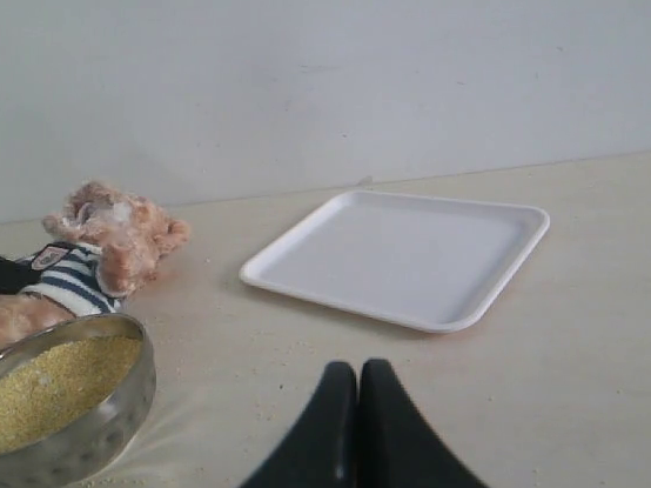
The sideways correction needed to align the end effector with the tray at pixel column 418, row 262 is 6 cm right.
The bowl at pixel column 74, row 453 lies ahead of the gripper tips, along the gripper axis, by 19 cm.
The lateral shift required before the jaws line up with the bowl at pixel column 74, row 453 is 17 cm left.
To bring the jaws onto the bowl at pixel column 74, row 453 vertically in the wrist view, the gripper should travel 17 cm down.
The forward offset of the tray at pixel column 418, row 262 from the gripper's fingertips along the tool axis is 39 cm.
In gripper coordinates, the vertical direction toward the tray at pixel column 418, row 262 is down.
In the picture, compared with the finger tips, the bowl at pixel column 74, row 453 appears lower.
